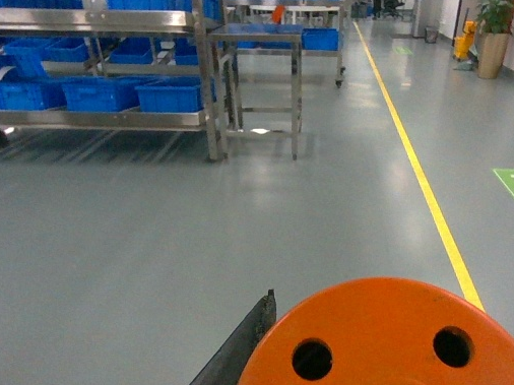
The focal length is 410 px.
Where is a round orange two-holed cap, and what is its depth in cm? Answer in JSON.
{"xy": [382, 365], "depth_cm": 7.2}
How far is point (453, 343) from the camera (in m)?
0.072
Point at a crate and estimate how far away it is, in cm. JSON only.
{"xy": [40, 93], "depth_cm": 248.3}
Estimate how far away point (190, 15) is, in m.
2.232
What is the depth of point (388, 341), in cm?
7.2
